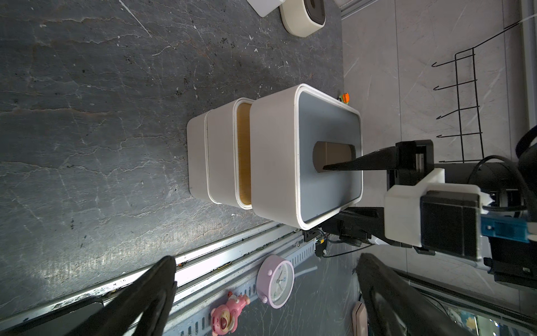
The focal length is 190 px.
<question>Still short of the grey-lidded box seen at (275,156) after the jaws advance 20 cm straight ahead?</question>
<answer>nope</answer>
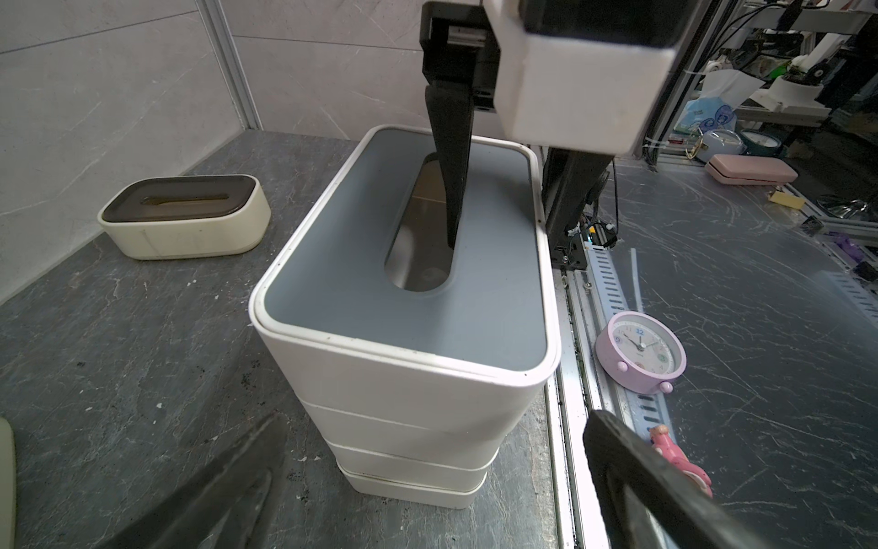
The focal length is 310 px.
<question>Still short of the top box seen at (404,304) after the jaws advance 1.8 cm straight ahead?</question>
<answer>yep</answer>
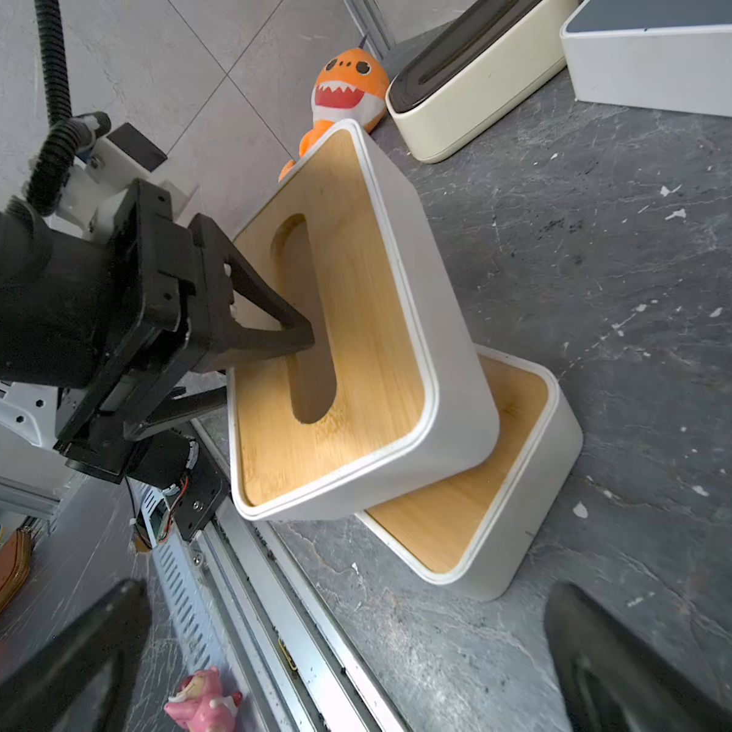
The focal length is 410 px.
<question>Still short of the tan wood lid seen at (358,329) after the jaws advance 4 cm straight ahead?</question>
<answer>yep</answer>
